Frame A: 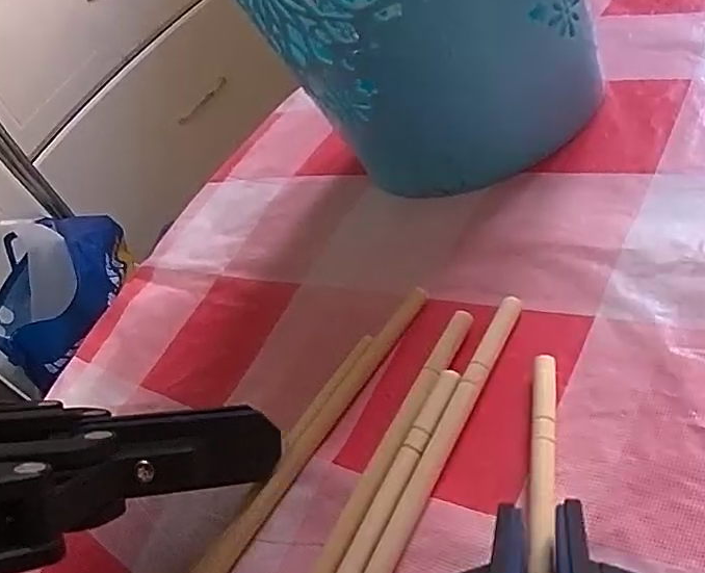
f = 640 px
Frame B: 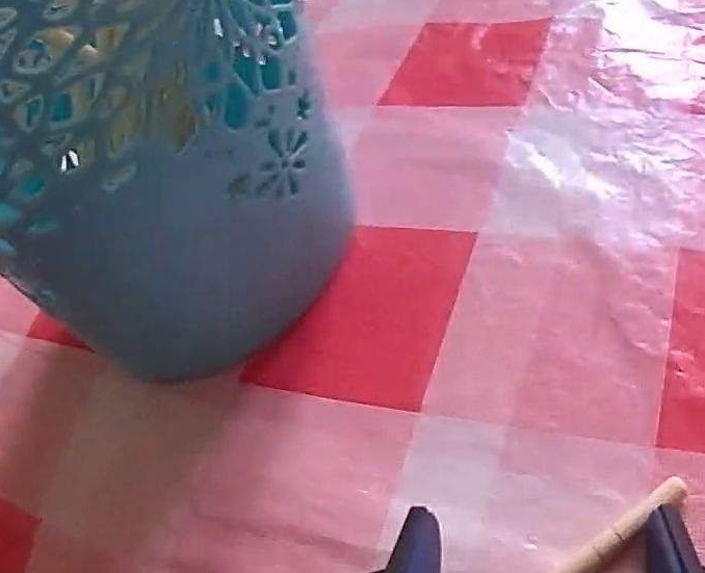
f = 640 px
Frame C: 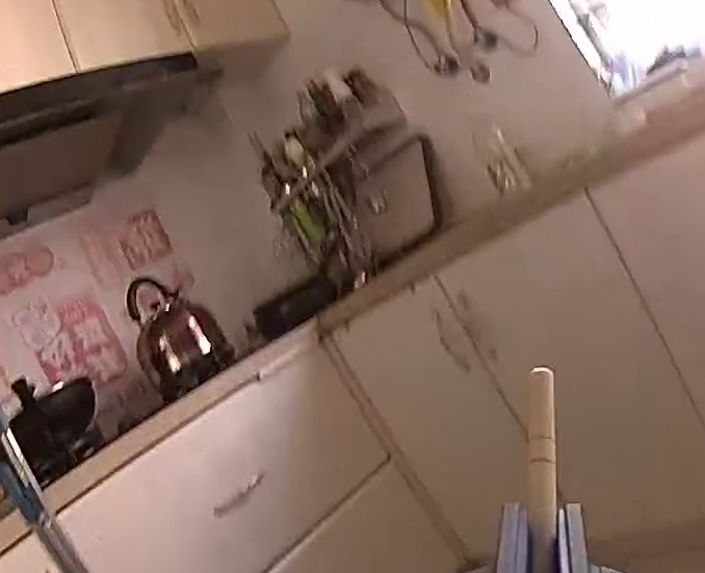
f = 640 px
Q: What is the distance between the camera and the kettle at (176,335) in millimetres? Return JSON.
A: {"answer_mm": 1574}
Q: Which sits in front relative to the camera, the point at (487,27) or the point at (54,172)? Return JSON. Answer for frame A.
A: {"answer": "point at (487,27)"}
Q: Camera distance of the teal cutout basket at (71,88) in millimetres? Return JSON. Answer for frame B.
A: {"answer_mm": 95}
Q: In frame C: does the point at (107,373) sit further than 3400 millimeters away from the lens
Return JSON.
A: {"answer": false}
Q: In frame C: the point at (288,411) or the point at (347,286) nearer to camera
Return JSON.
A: {"answer": "point at (288,411)"}
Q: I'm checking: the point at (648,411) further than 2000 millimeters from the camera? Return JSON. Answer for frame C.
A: {"answer": false}
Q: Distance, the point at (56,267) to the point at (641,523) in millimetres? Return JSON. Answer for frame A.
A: {"answer_mm": 730}
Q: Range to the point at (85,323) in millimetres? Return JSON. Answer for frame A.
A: {"answer_mm": 678}
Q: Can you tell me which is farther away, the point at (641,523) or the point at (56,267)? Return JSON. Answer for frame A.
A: {"answer": "point at (56,267)"}
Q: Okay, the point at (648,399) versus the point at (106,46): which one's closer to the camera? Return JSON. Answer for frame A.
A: {"answer": "point at (648,399)"}
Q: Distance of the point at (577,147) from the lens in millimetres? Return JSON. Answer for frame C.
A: {"answer_mm": 1492}
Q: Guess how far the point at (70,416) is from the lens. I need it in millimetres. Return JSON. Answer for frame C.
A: {"answer_mm": 1277}
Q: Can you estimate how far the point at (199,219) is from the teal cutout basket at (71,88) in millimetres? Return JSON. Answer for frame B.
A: {"answer_mm": 43}
